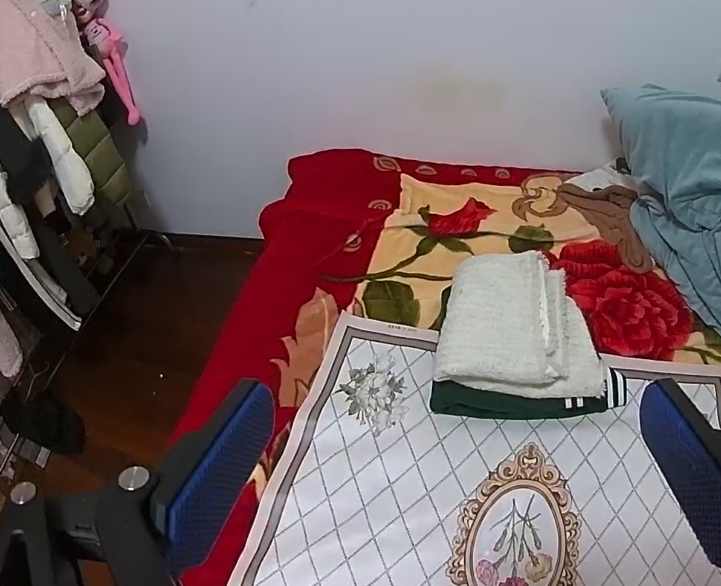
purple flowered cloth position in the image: not visible
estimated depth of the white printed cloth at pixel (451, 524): 68 cm
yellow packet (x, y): not found
